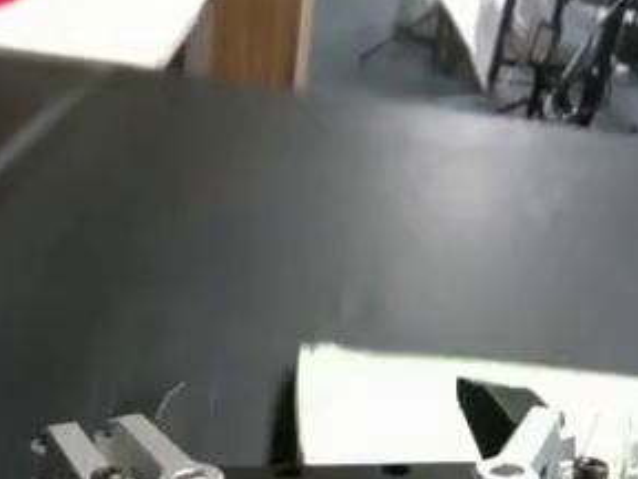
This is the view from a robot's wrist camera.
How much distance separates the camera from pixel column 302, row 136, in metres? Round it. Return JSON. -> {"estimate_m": 0.50}
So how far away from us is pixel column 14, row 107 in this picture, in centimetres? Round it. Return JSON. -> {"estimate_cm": 49}
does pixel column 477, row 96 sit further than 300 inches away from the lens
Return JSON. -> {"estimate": false}
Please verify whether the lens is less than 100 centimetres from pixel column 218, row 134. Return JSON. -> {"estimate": true}
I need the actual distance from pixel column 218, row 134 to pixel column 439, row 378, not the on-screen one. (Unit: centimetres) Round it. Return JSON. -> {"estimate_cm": 26}
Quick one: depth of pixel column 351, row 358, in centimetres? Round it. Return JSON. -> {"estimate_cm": 31}
